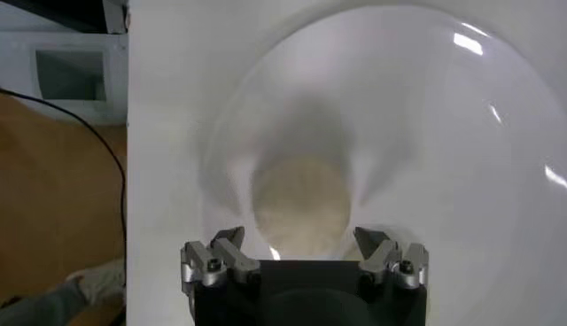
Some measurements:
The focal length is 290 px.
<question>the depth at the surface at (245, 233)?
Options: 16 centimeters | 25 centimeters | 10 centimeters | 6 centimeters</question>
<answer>25 centimeters</answer>
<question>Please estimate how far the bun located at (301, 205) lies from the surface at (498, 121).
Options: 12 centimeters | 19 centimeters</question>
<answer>19 centimeters</answer>
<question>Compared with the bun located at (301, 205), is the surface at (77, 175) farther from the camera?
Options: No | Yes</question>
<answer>Yes</answer>
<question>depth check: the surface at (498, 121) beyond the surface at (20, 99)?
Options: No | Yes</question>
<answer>No</answer>
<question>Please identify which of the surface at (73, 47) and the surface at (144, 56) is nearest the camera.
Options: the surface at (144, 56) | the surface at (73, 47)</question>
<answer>the surface at (144, 56)</answer>
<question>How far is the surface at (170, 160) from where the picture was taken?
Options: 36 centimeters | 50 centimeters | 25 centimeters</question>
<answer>25 centimeters</answer>
